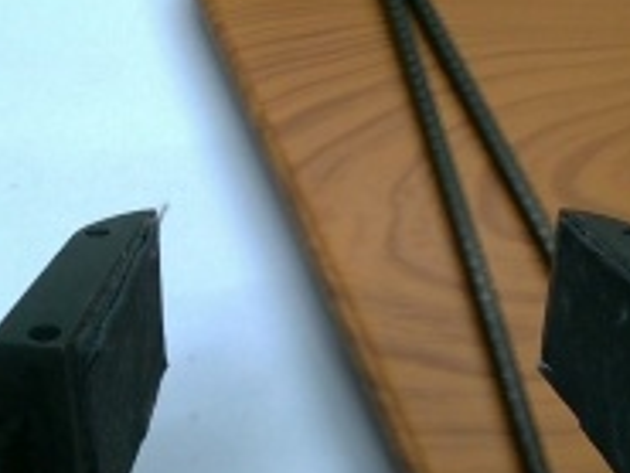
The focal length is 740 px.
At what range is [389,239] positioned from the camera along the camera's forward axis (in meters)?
0.18

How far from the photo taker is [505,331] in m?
0.17

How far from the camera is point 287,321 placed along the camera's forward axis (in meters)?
0.17

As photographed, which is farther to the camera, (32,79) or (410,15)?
(410,15)

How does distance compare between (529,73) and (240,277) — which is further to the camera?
(529,73)

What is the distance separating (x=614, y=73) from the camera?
24.2 cm

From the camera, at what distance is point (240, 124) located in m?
0.20

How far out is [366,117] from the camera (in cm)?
20.8

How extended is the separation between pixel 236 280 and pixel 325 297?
0.02m

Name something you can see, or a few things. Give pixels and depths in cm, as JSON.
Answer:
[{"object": "chopsticks", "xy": [451, 188], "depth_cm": 19.3}]

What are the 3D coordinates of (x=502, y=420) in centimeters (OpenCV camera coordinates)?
(4.0, 4.0, 15.8)

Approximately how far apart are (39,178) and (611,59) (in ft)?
0.61

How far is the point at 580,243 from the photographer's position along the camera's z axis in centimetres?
9.7

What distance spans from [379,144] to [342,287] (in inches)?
2.19

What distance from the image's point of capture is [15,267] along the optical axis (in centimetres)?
15.5

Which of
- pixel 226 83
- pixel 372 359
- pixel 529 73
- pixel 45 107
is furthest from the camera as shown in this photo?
pixel 529 73

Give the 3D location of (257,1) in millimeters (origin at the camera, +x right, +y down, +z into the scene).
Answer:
(-18, -72, 229)

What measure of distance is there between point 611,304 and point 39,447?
0.221ft
